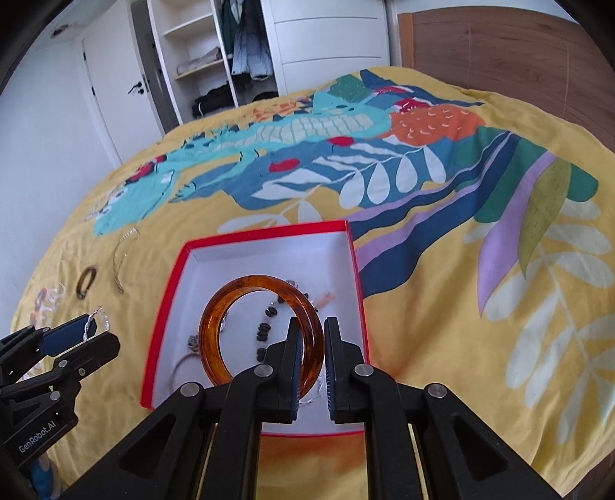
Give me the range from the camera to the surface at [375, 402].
0.059 m

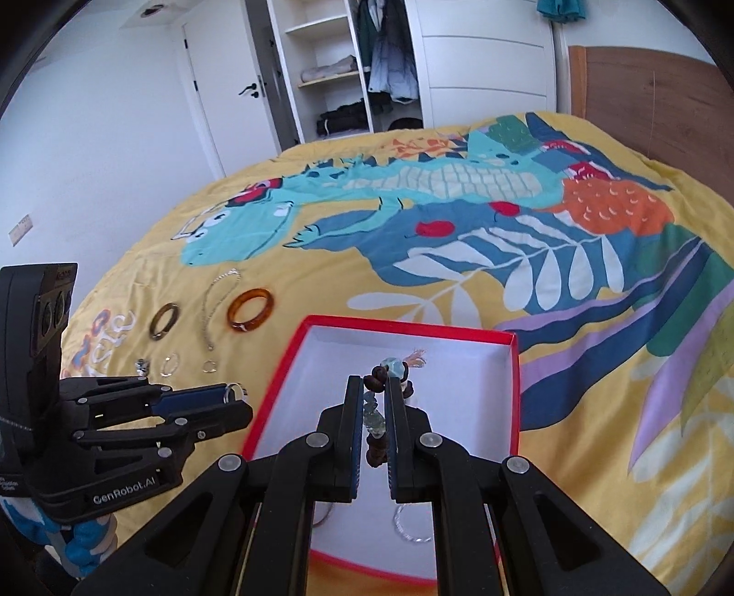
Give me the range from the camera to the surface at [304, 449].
0.069 m

